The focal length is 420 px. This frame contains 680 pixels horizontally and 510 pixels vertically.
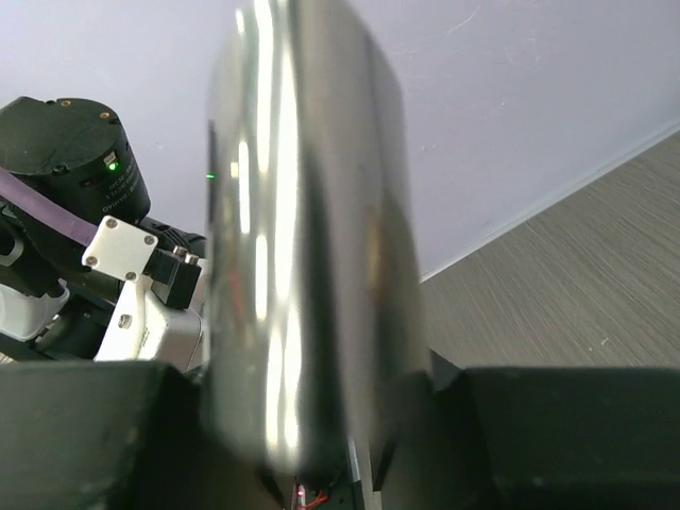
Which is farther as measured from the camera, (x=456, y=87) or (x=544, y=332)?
(x=456, y=87)

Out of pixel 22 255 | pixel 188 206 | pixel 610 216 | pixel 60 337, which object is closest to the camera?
pixel 22 255

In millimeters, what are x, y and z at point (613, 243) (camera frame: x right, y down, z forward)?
(354, -14, 537)

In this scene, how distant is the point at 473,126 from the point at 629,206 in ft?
0.793

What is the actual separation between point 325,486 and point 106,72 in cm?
59.1

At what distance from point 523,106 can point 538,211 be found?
6.41 inches

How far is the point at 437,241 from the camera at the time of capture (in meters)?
0.743

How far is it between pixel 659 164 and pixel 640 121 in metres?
0.119

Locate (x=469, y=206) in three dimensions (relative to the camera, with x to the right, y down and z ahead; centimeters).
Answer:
(21.8, -8.2, 71.1)

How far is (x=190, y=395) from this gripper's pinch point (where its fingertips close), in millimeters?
107

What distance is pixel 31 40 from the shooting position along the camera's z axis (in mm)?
507

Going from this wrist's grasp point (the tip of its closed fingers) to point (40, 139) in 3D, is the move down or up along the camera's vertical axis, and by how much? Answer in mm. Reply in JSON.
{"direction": "up", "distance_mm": 69}

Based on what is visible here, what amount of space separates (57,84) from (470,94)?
0.558m

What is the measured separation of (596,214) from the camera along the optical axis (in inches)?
23.03

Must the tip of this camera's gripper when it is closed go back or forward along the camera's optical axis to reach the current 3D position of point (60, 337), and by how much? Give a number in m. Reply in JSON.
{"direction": "forward", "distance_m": 0.266}

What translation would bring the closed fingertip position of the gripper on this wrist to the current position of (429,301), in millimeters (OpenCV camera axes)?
(142, 56, 510)

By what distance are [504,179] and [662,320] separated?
0.325 metres

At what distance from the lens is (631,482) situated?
0.029m

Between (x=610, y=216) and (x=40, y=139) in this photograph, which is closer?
(x=40, y=139)

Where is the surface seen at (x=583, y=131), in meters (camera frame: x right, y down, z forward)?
(0.385, -0.196, 0.656)

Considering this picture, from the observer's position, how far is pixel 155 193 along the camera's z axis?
0.624 m

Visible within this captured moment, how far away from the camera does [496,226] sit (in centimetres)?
74.0

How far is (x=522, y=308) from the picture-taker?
0.550 m

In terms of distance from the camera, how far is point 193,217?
652 mm

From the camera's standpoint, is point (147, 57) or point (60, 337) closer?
point (60, 337)

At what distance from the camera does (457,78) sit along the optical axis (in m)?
0.589

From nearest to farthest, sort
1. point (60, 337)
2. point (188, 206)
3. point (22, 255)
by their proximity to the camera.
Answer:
point (22, 255) → point (60, 337) → point (188, 206)
